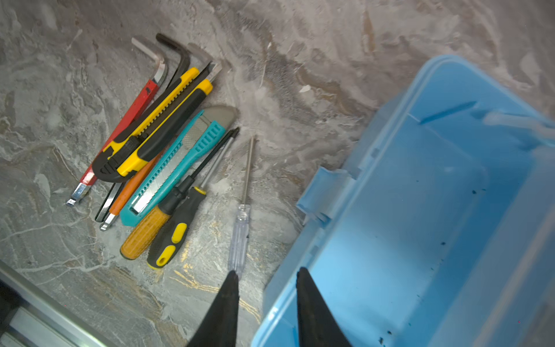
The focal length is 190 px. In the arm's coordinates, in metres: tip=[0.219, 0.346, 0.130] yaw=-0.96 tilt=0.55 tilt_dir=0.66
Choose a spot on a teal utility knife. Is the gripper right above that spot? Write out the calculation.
Teal utility knife: at (207, 127)
Where the gripper would land: (265, 228)
Error right in the image: about -0.060 m
Error up in the image: about 0.102 m
Image right, in the arm's axes = (cos(yaw), sin(yaw)) = (cos(-0.96), sin(-0.96)) = (0.574, -0.819)
Image up, in the arm's axes = (-sin(yaw), cos(yaw)) = (0.819, 0.574)
Move = error right * image right + error up * image up = -0.060 * (0.574, -0.819) + 0.102 * (0.819, 0.574) = (0.049, 0.108) m
Target = tip + move = (0.219, 0.346) + (0.049, 0.108) = (0.268, 0.454) m
Distance to move = sqrt(0.049^2 + 0.108^2) = 0.119 m
Lined up (within 0.02 m)? 0.119 >= 0.02, so no
